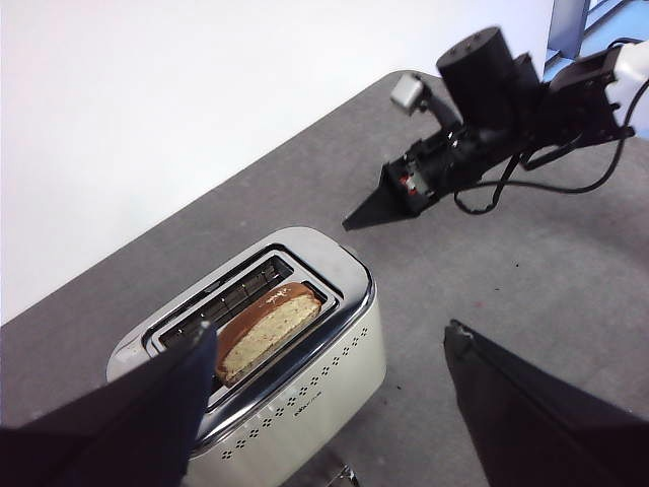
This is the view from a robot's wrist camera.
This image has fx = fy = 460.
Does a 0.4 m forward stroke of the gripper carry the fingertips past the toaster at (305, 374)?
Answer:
yep
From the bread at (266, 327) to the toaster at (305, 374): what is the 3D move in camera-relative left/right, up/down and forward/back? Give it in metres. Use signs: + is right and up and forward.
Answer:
0.033, -0.044, 0.015
